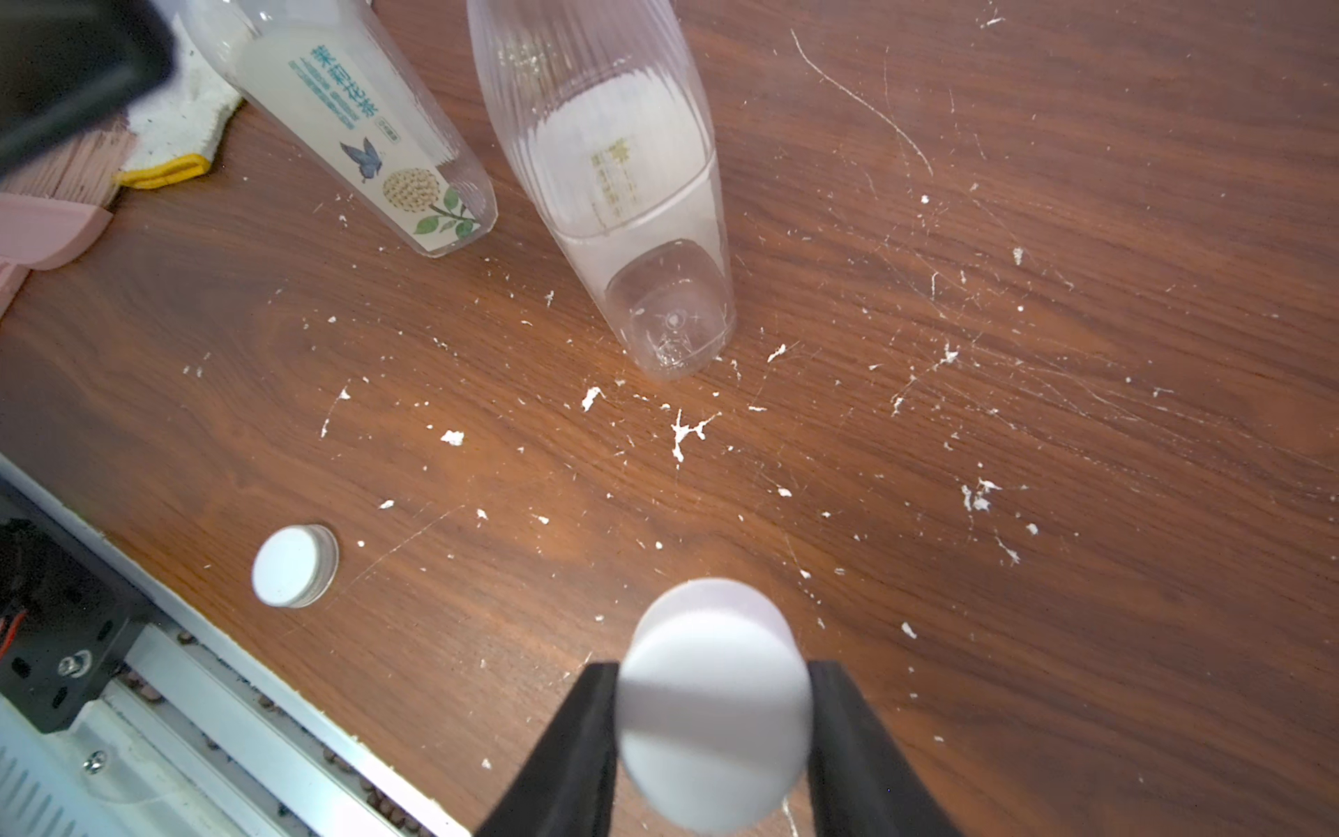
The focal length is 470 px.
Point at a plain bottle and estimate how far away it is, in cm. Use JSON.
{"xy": [588, 74], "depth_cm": 12.6}
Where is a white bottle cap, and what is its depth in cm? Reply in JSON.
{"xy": [300, 553], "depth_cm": 25.3}
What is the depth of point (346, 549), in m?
0.263
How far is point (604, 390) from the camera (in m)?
0.271
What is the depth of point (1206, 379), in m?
0.233
